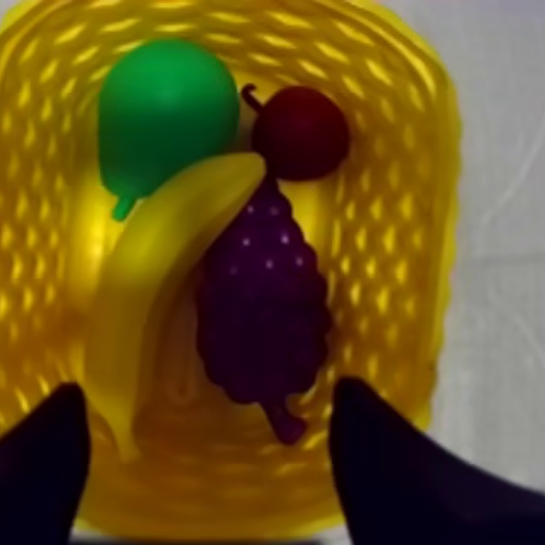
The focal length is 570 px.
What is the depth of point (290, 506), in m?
0.216
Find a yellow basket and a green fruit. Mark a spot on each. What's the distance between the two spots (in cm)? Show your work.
Yellow basket: pixel (221, 484), depth ≈ 23.9 cm
Green fruit: pixel (170, 103), depth ≈ 22.6 cm
Gap across the image ≈ 16.6 cm
Depth gap = 23.9 - 22.6 = 1.3 cm
Distance = √(gap across the image² + depth gap²) = √(16.6² + 1.3²) = 16.7 cm
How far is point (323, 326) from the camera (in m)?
0.273
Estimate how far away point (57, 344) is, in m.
0.262
